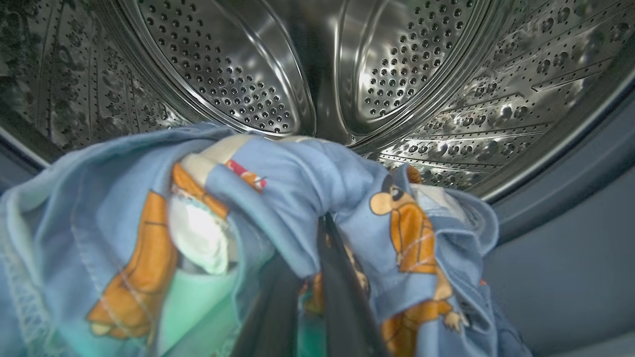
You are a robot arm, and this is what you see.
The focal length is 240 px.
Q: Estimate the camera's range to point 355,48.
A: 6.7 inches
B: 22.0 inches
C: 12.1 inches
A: C
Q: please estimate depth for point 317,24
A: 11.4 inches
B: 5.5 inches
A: A
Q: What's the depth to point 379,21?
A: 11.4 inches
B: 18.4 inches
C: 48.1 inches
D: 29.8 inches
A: A
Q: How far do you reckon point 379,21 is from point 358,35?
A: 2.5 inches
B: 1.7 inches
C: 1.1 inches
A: C
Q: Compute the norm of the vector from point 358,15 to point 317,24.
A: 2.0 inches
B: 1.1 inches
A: A
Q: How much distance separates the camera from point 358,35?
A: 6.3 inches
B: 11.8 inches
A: B
